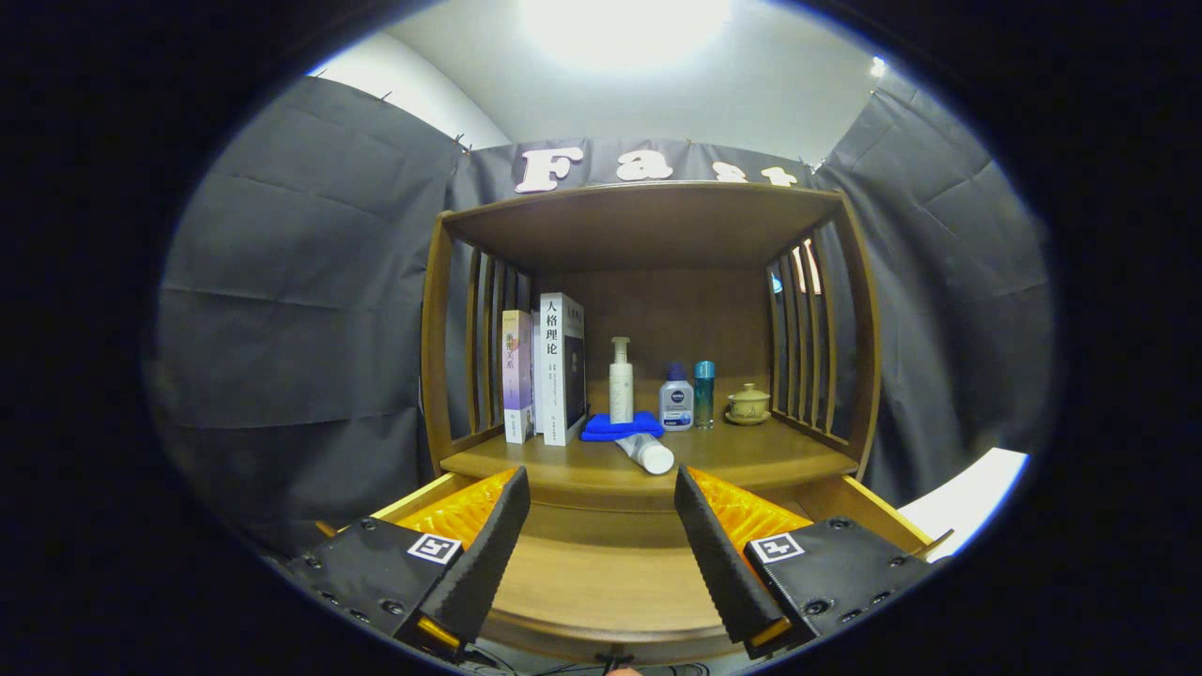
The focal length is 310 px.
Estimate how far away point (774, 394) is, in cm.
57.1
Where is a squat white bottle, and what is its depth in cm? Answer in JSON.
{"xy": [678, 391], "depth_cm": 52.0}
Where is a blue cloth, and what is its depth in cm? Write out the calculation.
Pixel: (598, 430)
Edges: (583, 429), (660, 424)
Apparent size = √((660 - 583)² + (429 - 424)²) = 77 px
True size ≈ 12.5 cm
Distance from the camera = focal length · true size / apparent size = 310 · 12.5 / 77 = 50.3 cm
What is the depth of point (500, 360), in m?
0.507
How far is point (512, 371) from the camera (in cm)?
45.8
